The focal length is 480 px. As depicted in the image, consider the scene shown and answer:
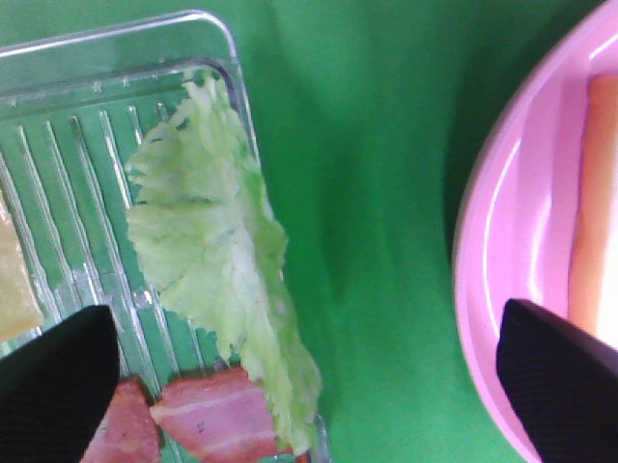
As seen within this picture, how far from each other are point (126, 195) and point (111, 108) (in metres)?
0.033

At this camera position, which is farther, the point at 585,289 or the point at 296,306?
the point at 296,306

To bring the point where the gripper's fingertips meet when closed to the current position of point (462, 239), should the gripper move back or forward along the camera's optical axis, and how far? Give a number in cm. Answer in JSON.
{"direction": "forward", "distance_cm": 2.6}

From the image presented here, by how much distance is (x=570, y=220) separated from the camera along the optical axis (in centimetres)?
17.4

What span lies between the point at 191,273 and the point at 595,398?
0.136 meters

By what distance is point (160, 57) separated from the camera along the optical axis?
16.8cm

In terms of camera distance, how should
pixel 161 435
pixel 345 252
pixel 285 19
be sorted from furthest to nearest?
pixel 161 435 > pixel 345 252 > pixel 285 19

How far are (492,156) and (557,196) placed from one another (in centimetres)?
5.0

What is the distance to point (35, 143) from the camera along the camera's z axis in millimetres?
181

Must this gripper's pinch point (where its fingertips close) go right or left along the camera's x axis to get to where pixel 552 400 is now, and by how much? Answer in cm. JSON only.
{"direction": "right", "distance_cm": 5.1}

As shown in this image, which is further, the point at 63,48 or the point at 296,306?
the point at 296,306

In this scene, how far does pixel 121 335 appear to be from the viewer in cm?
20.2

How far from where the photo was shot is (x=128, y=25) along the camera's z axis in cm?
16.6

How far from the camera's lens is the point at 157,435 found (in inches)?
8.31

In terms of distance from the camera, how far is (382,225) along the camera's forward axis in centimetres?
18.4

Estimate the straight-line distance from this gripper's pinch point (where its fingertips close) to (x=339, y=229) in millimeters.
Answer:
70

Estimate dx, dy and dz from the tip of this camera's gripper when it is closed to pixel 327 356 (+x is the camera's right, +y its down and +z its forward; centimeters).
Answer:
(0.9, 3.0, 8.1)

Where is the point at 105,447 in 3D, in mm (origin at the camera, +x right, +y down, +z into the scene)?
(-89, 105, 212)

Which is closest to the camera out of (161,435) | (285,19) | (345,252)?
(285,19)

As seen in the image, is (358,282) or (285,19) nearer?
(285,19)

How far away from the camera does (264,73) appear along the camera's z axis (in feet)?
0.558

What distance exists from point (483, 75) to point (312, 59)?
0.196ft

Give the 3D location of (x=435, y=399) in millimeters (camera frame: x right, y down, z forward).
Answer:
(55, 81, 206)

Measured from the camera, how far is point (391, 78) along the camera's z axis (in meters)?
0.169

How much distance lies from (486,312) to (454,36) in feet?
0.322

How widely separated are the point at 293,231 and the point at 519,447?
0.110 meters

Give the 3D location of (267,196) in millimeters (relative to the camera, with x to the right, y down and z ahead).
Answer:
(-15, -5, 183)
